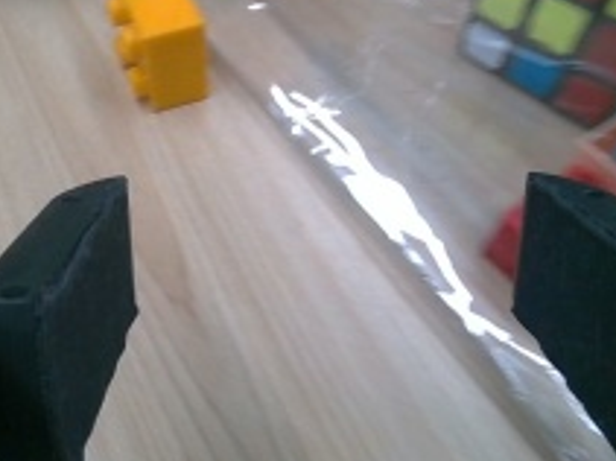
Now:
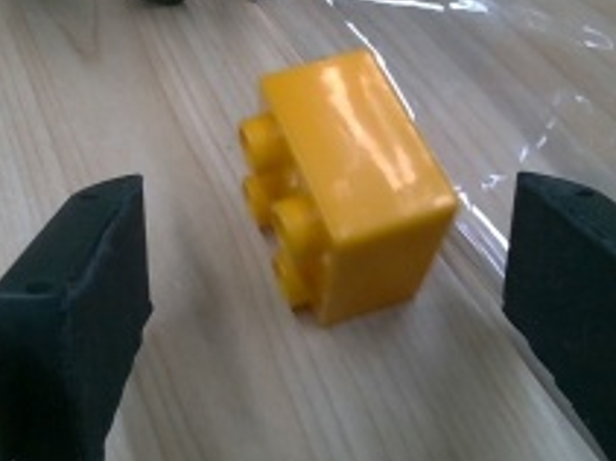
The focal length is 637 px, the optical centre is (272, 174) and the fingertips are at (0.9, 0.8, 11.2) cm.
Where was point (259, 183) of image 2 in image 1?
[119, 37]
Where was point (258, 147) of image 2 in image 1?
[113, 10]
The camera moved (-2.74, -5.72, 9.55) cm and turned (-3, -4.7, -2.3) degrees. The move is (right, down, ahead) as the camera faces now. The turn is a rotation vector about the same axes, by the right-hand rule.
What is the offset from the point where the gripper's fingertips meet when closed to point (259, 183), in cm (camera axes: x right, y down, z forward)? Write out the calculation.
In image 1: (119, 37)
Lens distortion: small
Without the rotation = (119, 37) rotated by (3, 4.7, 2.3) degrees = (178, -1)
Parallax in y = -1 - 183 = -184 px
Pixels from centre = -1 - 174 = -175 px
Depth = (focal length × move down - pixels from centre × move ahead) / parallax = (637 × (-5.72) - (-175) × 9.55) / (-184) = (-3643.64 - (-1671.25)) / (-184) = -1972.39 / (-184) = 10.7 cm
Right of the camera = (x - centre x) × depth / focal length = (259 - 272) × 10.7 / 637 = -0.2 cm
Down from the camera = (y - centre y) × depth / focal length = (183 - 174) × 10.7 / 637 = 0.2 cm
From the fingertips = (right, down, depth) - fingertips = (-0.2, 0.2, 10.7) - (0.9, 0.8, 11.2) = (-1.1, -0.6, -0.5) cm
Would the fingertips close on that exact spot? yes
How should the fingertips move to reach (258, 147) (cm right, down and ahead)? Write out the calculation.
In image 1: (113, 10)
Lens distortion: small
Without the rotation = (113, 10) rotated by (3, 4.7, 2.3) degrees = (173, -28)
Parallax in y = -28 - 147 = -175 px
Pixels from centre = -28 - 174 = -202 px
Depth = (focal length × move down - pixels from centre × move ahead) / parallax = (637 × (-5.72) - (-202) × 9.55) / (-175) = (-3643.64 - (-1929.1)) / (-175) = -1714.54 / (-175) = 9.8 cm
Right of the camera = (x - centre x) × depth / focal length = (258 - 272) × 9.8 / 637 = -0.2 cm
Down from the camera = (y - centre y) × depth / focal length = (147 - 174) × 9.8 / 637 = -0.4 cm
From the fingertips = (right, down, depth) - fingertips = (-0.2, -0.4, 9.8) - (0.9, 0.8, 11.2) = (-1.1, -1.2, -1.4) cm
Would the fingertips close on that exact spot? maybe
